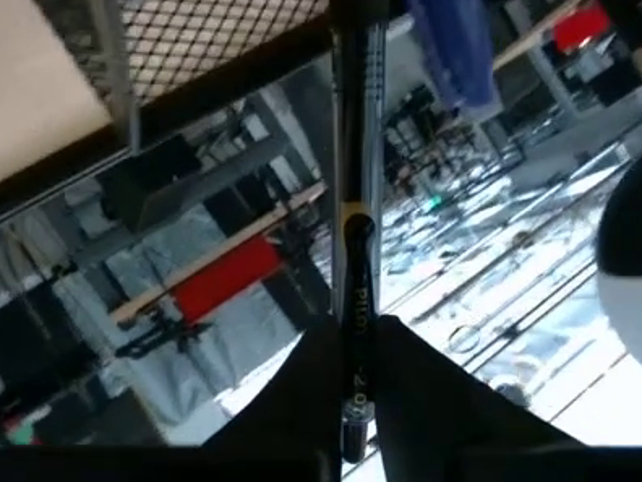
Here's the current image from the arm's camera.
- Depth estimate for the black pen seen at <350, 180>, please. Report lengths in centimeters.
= 9
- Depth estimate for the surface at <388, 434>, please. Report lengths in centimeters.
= 8
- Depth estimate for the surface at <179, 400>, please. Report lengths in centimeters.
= 243
